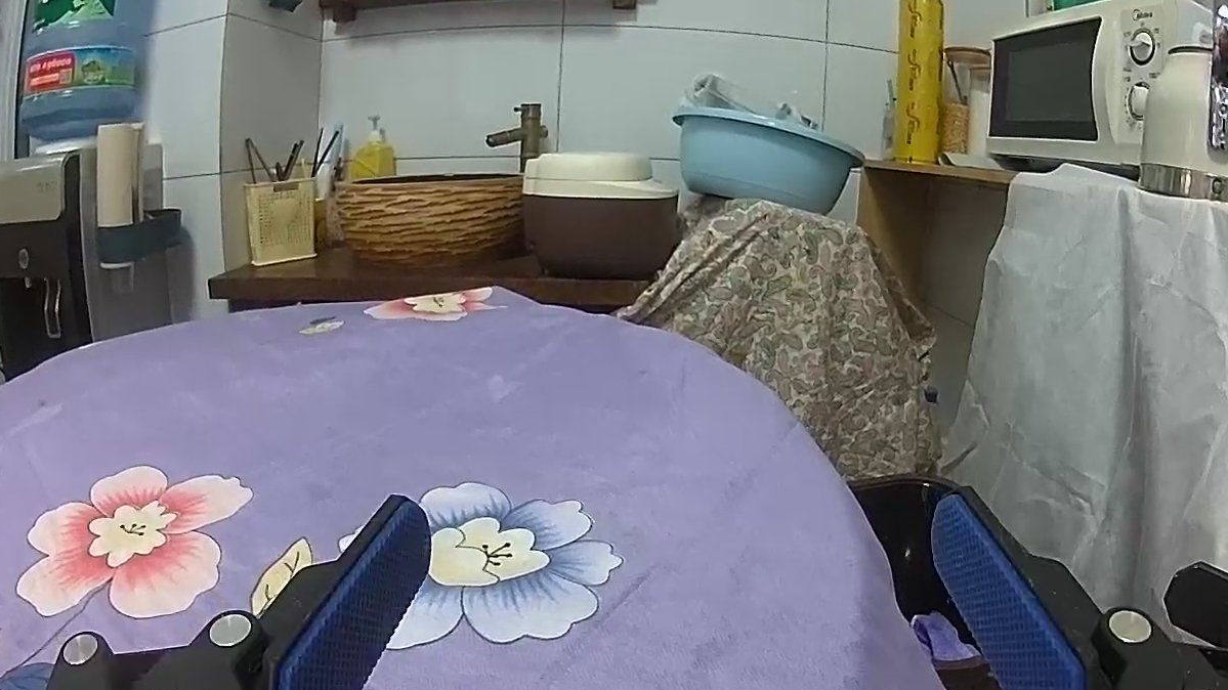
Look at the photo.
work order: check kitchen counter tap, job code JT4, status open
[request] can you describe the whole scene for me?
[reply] a gripper with blue pads reaches toward a table covered in a purple cloth with pink and blue flowers. behind it, a dark wooden counter holds a brown textured basin, a tap, a yellow pump bottle and a brown container with a white lid. a water dispenser stands on the left, and a white microwave sits on the right near a blue plastic tub.
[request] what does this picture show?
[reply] it shows a tiled room with a purple flowered cloth over a table, a counter with a basin and tap behind it, and a gripper's two blue-padded jaws in front.
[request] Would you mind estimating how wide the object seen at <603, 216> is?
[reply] 23.2 centimetres.
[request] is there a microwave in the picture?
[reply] yes, there's a white one at the upper right.
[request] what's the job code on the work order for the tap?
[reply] the job code is JT4.
